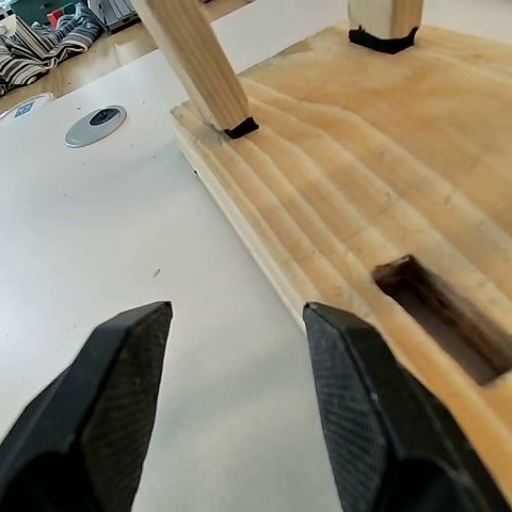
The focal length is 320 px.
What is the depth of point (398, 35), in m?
0.198
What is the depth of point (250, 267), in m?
0.153
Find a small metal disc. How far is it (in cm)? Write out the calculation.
Location: (97, 125)
Edges: (65, 141), (125, 111)
Span in the image = √((125 - 65)² + (141 - 111)²) = 67 px
Actual span ≈ 6.0 cm
Depth = focal length × actual span / span in the image = 320 × 6.0 / 67 = 28.7 cm
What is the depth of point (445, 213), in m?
0.118
